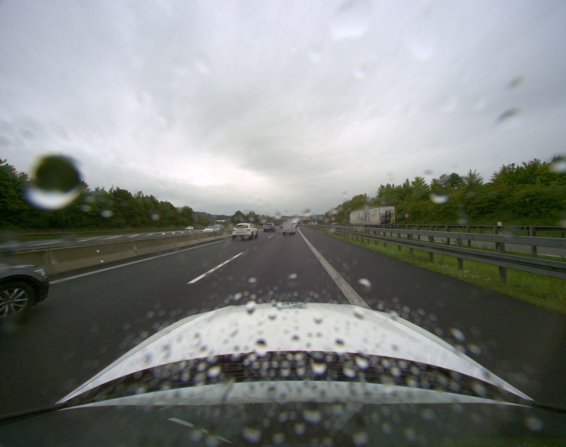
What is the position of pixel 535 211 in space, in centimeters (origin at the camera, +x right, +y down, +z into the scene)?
(2283, -99, 1942)

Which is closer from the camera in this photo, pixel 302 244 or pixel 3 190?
pixel 302 244

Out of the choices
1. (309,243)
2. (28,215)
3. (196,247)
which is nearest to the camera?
(196,247)

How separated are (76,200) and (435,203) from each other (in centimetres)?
6307

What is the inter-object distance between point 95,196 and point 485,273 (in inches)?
2587

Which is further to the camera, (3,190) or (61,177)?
(61,177)

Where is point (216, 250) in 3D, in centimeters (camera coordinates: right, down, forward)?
(-403, 161, 1210)

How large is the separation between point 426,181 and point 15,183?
8324cm

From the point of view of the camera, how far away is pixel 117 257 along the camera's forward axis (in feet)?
30.0

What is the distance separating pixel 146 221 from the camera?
210 ft

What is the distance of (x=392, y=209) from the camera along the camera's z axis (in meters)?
33.3

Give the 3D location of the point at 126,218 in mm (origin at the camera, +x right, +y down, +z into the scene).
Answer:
(-41862, -939, 55322)

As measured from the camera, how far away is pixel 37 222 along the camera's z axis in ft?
109

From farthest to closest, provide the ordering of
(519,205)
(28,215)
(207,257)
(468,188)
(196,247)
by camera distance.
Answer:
(28,215) → (468,188) → (519,205) → (196,247) → (207,257)

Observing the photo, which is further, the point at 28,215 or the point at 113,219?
the point at 113,219

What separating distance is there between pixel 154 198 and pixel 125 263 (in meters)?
77.3

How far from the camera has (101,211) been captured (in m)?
46.2

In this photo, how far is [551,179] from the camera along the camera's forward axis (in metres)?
21.3

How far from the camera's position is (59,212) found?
36323 millimetres

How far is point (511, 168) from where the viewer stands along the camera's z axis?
80.6ft

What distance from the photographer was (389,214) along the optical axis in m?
33.2

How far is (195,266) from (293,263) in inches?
140

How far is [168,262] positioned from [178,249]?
15.8 feet
